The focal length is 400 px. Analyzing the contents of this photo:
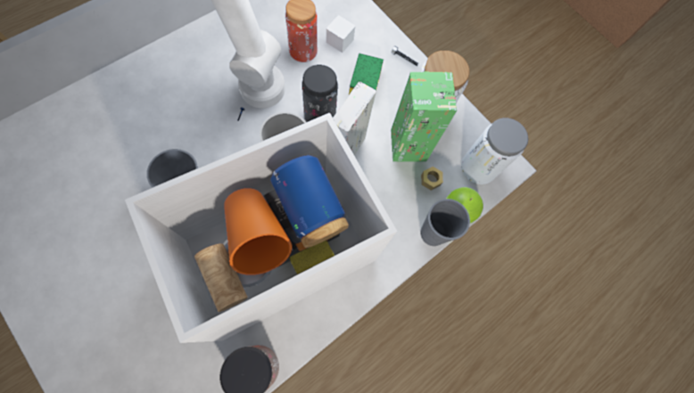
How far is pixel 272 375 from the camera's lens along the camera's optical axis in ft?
1.89

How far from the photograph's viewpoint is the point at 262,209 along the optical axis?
1.888 ft

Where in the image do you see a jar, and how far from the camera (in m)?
[301, 28], 0.776 m

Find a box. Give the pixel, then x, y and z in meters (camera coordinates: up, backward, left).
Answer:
(422,115), at (0.131, -0.641, -0.122)

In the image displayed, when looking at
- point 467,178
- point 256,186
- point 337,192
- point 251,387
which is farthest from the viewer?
point 467,178

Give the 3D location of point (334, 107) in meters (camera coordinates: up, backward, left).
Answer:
(0.171, -0.762, 0.024)

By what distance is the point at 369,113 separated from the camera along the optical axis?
71.5 cm

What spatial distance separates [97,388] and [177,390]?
125mm

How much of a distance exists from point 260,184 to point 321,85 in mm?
202

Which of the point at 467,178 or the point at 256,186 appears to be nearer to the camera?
the point at 256,186

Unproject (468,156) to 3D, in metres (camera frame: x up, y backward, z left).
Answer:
(0.078, -0.770, -0.237)

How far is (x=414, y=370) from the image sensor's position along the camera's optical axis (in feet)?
4.47

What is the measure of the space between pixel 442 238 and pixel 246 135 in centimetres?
43.5

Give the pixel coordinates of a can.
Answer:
(249, 372)

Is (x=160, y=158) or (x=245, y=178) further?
(x=160, y=158)

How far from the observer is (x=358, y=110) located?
64.8 centimetres

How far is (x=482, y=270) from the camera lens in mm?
1491

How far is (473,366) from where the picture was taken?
137.7cm

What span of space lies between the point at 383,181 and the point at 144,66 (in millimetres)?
558

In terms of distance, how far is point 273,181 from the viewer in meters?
0.58
